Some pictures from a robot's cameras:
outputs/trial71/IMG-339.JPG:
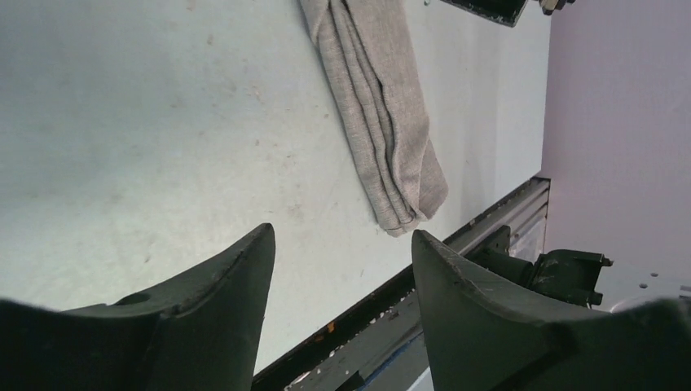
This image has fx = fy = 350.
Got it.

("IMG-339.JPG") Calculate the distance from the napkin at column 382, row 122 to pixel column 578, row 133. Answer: 51 centimetres
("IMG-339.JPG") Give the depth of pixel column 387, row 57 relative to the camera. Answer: 27 centimetres
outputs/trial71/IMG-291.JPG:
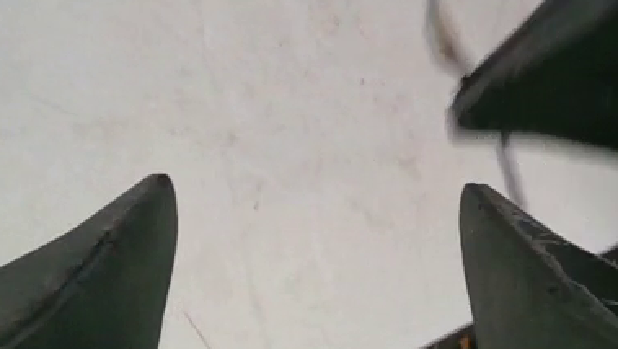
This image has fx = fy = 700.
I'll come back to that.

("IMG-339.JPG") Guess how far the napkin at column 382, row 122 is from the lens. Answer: 28 centimetres
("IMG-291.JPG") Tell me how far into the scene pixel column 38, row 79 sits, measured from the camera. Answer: 30 centimetres
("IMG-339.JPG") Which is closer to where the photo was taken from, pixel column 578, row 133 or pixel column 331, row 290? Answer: pixel column 331, row 290
